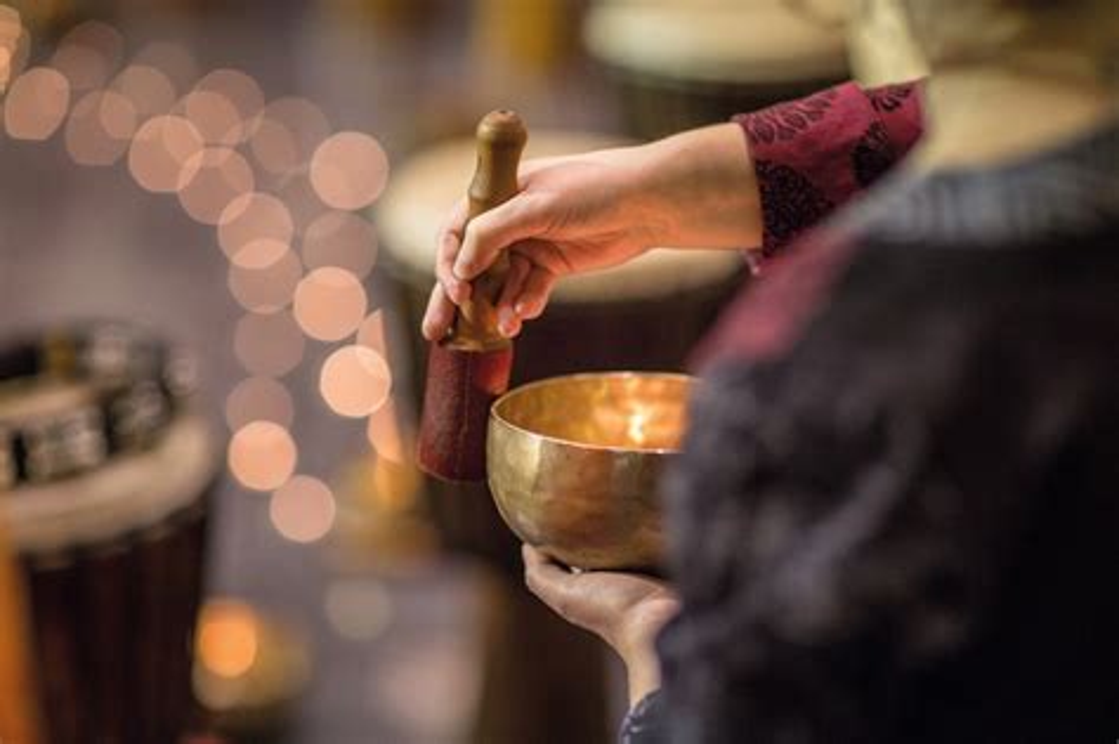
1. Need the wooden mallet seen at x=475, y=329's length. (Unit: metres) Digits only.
0.21
